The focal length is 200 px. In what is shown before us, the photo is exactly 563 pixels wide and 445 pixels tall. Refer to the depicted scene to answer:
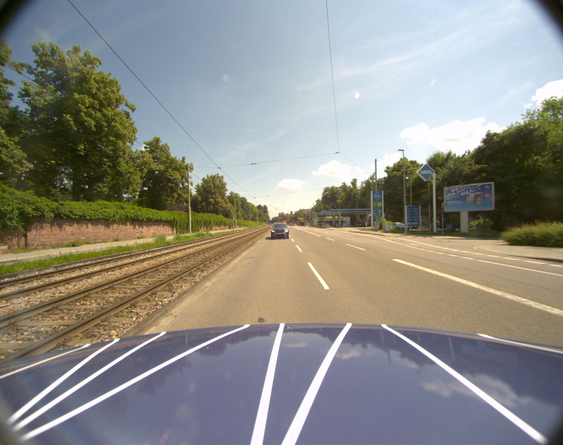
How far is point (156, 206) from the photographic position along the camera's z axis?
94.0ft

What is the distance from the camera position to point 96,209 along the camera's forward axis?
48.8ft

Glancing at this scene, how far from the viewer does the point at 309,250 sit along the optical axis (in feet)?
38.3

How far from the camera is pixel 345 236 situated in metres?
22.2

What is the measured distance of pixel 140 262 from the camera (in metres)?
8.70

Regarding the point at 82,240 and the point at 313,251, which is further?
the point at 82,240

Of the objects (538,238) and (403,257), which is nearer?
(403,257)

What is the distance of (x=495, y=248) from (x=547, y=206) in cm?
1314

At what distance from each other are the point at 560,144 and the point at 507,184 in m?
7.95

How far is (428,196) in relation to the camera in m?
23.5

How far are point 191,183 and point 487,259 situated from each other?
35375 mm

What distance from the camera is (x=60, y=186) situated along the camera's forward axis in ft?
63.3

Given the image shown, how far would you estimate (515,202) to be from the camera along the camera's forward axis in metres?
23.4

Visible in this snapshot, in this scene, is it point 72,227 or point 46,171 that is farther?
point 46,171

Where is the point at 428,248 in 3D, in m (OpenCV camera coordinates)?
(9.13, 1.48, 12.34)

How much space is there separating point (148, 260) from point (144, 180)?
26.8 meters

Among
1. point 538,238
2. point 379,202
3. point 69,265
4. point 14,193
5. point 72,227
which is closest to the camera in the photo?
point 69,265

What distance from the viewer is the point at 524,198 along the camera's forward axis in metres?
19.1

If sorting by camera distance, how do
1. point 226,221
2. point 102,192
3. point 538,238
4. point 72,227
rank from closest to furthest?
point 538,238
point 72,227
point 102,192
point 226,221

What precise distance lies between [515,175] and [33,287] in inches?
1368

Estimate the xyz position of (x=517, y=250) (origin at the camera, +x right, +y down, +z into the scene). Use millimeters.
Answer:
(12783, 1405, 10752)

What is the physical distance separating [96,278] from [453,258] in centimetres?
1425

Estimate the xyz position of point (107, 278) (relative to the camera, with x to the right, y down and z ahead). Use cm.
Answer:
(-591, 180, 668)
